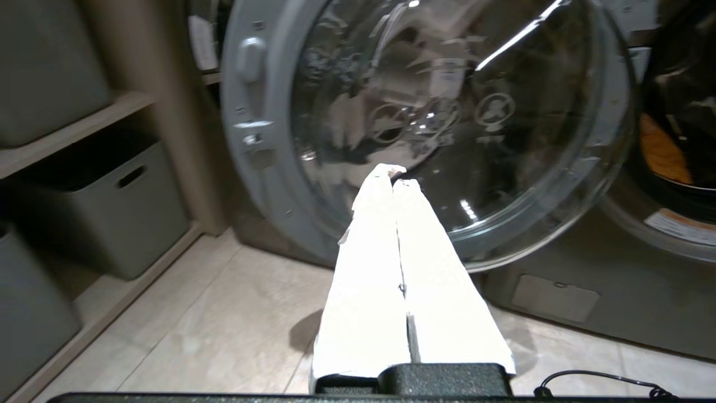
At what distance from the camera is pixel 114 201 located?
2.902 feet

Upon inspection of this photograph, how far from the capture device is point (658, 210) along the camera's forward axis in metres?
0.66

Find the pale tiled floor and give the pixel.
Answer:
[224,318]

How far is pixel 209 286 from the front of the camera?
3.310 feet

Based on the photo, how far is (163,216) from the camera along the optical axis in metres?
1.03

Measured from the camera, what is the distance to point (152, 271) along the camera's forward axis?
1023mm

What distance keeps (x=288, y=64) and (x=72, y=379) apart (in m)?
0.90

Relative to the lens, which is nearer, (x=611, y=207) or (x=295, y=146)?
(x=295, y=146)

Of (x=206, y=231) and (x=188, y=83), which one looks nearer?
(x=188, y=83)

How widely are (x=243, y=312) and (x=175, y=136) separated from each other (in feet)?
1.61

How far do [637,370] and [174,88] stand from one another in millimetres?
1244

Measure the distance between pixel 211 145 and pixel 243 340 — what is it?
1.680 feet

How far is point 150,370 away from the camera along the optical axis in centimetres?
83.4

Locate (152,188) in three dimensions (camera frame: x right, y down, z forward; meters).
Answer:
(-0.544, -0.042, 0.978)

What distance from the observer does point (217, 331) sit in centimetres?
90.0

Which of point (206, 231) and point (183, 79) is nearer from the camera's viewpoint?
point (183, 79)

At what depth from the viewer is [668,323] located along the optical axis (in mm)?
761

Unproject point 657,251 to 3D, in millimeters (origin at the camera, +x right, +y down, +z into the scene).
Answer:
(564, 88, 668)
